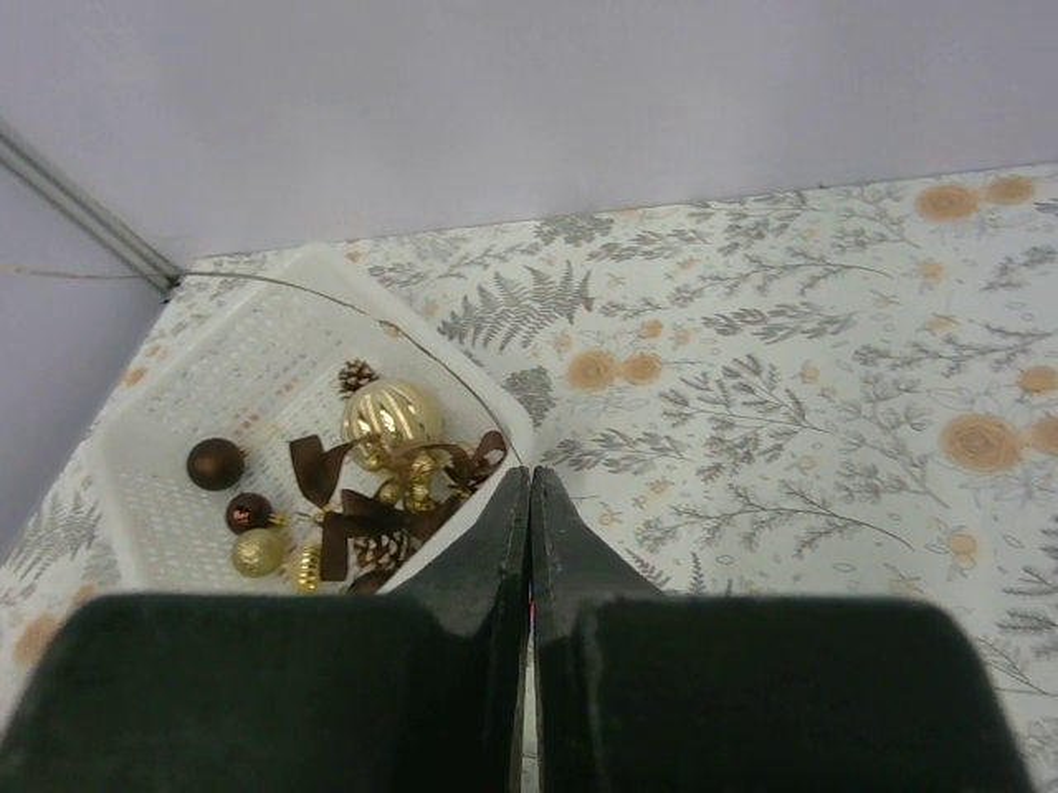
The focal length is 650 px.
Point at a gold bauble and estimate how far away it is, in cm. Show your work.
Pixel: (258, 546)
Opposite edges: (232, 553), (281, 553)
Size in pixels = 281 - 232 = 49 px
True size ~ 3.6 cm
Depth = focal length * true size / size in pixels = 650 * 3.6 / 49 = 47.8 cm
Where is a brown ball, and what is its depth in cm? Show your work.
Pixel: (215, 461)
Opposite edges: (215, 438), (215, 489)
Size in pixels = 489 - 438 = 51 px
True size ~ 4.5 cm
Depth = focal length * true size / size in pixels = 650 * 4.5 / 51 = 57.4 cm
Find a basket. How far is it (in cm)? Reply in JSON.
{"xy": [255, 384], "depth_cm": 59.6}
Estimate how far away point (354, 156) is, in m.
0.63
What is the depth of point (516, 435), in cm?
37.6
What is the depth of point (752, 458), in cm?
42.9
